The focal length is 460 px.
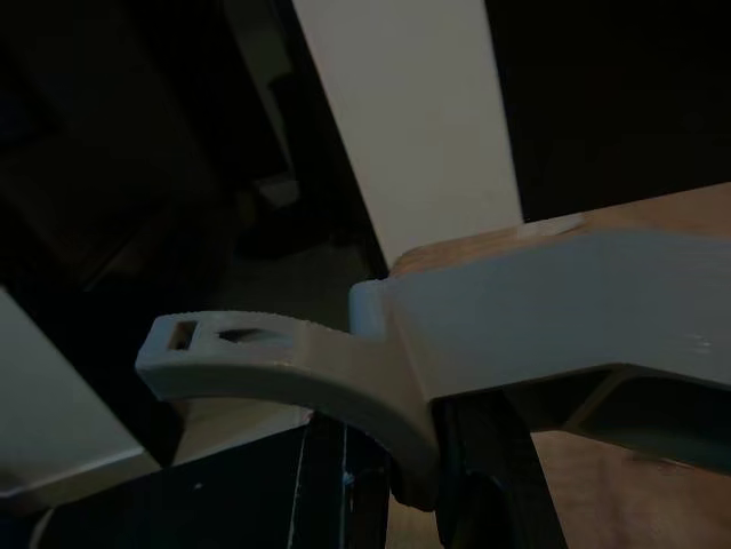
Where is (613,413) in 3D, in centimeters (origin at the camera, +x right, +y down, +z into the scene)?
(4.4, 2.6, 8.3)

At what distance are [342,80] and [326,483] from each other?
0.924m

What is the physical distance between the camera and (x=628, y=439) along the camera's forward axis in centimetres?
8.4

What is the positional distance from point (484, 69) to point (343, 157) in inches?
12.77

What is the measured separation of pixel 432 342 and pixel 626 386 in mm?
36

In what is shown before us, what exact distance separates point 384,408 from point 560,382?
36 mm

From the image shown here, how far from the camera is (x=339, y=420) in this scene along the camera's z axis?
6.3cm

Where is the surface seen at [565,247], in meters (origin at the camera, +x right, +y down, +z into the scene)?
(0.038, -0.004, 0.089)

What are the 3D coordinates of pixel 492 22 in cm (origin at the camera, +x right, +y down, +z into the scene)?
(24.0, -46.9, 88.5)

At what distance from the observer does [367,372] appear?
2.47 inches

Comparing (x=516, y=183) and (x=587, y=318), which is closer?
(x=587, y=318)

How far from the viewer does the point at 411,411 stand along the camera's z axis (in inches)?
2.58

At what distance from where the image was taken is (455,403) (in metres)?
0.071

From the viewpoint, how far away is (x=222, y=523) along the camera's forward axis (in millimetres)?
67

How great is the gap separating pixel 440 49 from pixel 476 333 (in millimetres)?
924

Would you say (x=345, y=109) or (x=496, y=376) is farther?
(x=345, y=109)

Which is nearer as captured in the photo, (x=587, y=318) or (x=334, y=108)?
(x=587, y=318)

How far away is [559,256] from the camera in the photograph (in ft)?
0.283

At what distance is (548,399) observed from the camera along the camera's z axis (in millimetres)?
82

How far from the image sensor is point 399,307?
0.276ft

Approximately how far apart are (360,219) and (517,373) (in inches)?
37.55
